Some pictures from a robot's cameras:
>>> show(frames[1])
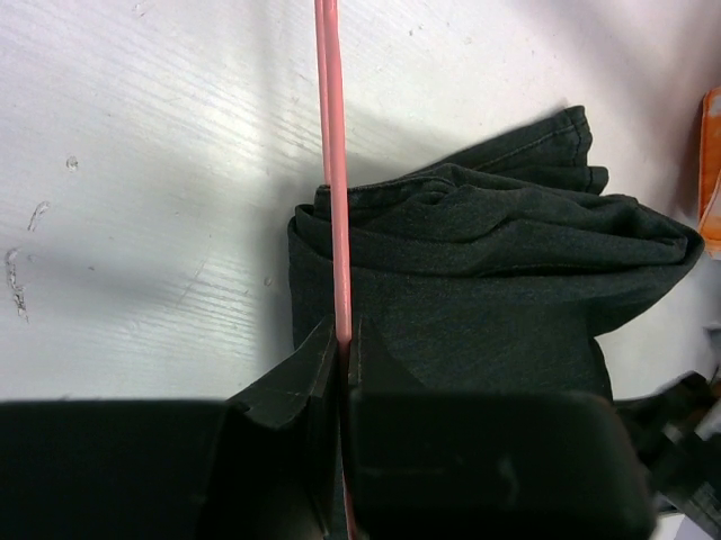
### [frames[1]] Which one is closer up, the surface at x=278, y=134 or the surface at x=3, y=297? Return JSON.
{"answer": "surface at x=3, y=297"}

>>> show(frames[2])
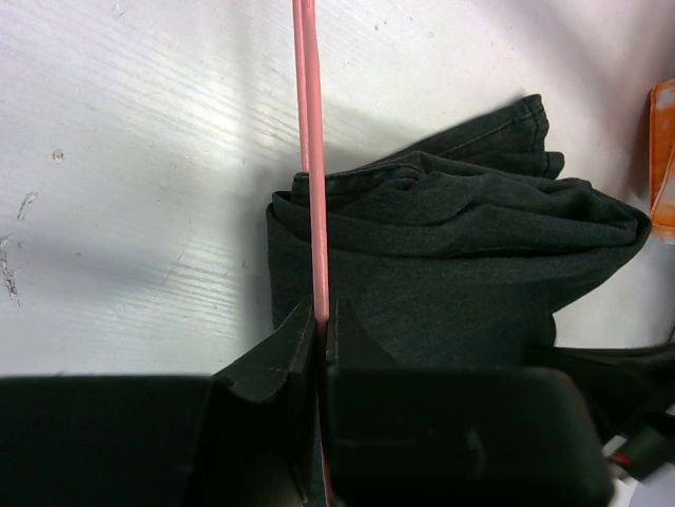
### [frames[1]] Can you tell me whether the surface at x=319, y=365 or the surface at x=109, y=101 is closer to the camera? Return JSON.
{"answer": "surface at x=319, y=365"}

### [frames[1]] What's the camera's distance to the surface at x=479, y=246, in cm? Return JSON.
{"answer_cm": 23.1}

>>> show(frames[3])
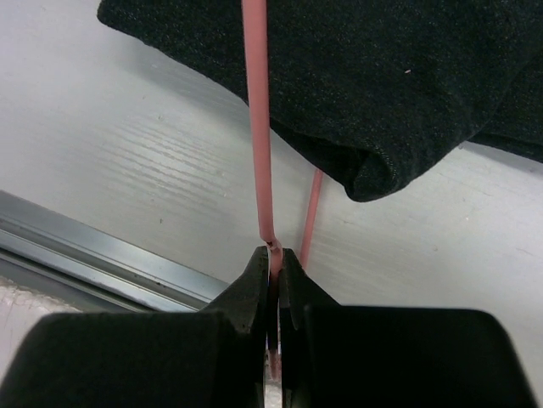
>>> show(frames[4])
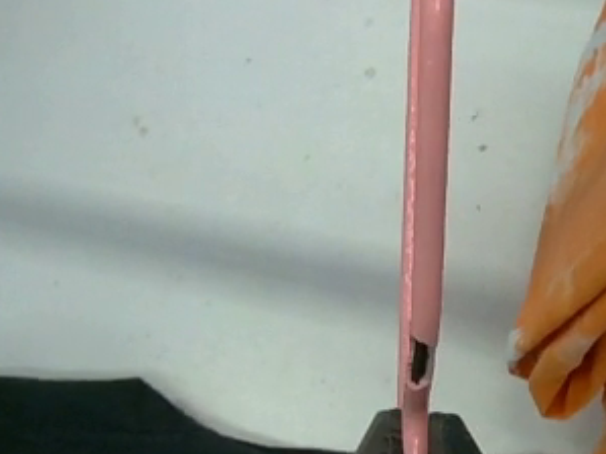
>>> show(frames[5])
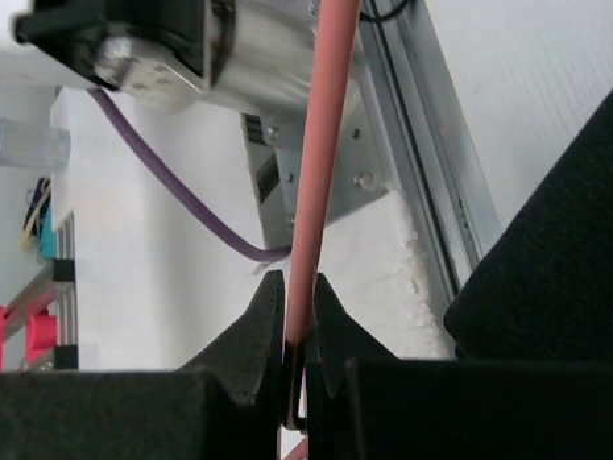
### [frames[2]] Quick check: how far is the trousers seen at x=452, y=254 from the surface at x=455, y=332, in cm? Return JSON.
{"answer_cm": 5.7}

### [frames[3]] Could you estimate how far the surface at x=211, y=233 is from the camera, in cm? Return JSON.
{"answer_cm": 15.9}

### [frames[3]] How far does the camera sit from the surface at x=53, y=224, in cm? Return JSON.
{"answer_cm": 15.9}

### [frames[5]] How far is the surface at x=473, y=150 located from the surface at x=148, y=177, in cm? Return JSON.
{"answer_cm": 35.1}

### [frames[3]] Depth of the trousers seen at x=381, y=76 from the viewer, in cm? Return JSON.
{"answer_cm": 10.6}

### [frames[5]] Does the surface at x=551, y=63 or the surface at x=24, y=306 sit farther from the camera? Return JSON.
{"answer": "surface at x=24, y=306"}

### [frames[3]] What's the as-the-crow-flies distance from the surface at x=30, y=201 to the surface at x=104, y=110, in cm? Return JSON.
{"answer_cm": 5.8}

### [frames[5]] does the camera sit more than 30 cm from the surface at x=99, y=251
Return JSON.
{"answer": true}

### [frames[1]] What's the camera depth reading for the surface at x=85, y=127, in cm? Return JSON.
{"answer_cm": 15.4}

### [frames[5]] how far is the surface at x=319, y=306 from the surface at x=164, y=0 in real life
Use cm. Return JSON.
{"answer_cm": 16.1}

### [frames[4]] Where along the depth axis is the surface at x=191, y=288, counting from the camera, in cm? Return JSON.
{"answer_cm": 58.5}

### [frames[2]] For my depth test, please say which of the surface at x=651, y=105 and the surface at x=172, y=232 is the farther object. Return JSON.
{"answer": "surface at x=651, y=105"}

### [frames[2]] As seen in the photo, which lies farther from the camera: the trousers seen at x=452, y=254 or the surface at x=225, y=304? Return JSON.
{"answer": "trousers seen at x=452, y=254"}

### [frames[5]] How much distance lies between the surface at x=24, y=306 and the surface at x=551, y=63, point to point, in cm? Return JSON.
{"answer_cm": 72.5}

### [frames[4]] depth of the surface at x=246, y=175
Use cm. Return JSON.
{"answer_cm": 61.6}

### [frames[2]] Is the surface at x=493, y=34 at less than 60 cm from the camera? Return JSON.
{"answer": true}

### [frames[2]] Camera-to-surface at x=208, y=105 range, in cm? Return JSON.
{"answer_cm": 17.8}

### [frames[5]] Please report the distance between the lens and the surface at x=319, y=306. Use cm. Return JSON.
{"answer_cm": 11.2}

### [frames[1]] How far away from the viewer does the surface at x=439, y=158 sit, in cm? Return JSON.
{"answer_cm": 24.3}

